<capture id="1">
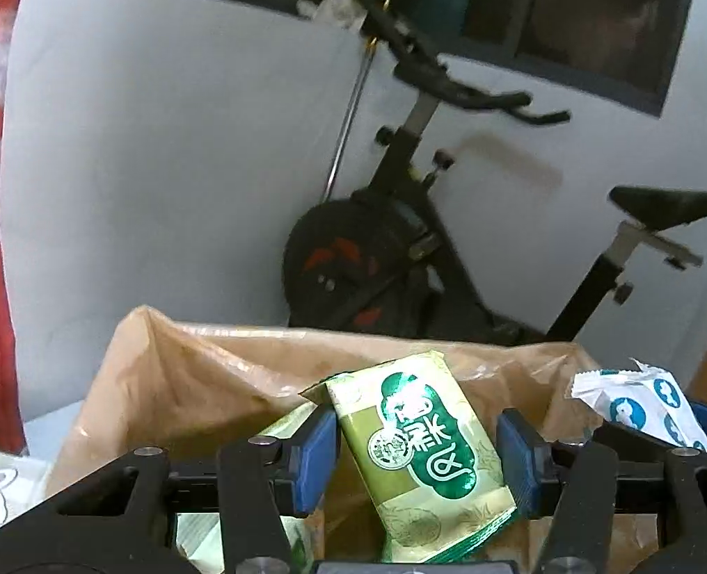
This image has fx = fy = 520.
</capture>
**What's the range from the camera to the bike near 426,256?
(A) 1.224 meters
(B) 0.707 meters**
(A) 1.224 meters

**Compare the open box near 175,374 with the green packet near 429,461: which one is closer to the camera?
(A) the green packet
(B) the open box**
(A) the green packet

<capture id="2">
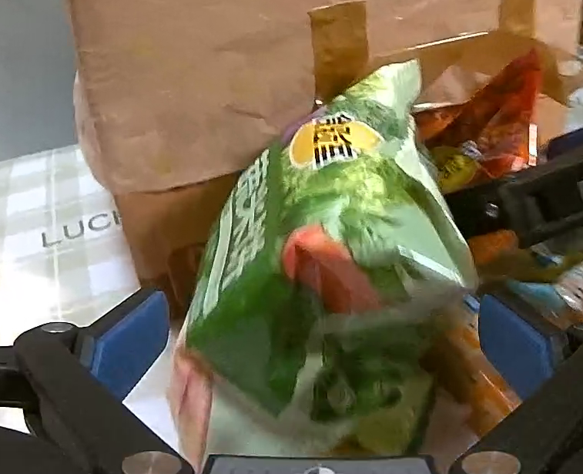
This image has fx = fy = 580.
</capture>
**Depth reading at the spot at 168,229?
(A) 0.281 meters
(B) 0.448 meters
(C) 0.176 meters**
(A) 0.281 meters

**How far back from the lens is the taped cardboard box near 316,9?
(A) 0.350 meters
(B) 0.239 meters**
(B) 0.239 meters

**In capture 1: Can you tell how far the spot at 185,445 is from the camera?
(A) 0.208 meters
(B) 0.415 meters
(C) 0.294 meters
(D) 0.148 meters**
(C) 0.294 meters

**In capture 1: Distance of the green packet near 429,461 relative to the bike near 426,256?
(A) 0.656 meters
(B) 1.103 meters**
(B) 1.103 meters

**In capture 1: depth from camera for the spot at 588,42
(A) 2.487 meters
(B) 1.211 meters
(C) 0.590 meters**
(B) 1.211 meters

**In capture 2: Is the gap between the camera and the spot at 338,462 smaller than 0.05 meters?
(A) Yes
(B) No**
(B) No

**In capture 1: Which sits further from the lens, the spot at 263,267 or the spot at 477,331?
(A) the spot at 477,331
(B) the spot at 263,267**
(B) the spot at 263,267

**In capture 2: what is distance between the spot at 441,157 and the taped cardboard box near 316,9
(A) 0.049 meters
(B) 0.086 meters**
(B) 0.086 meters

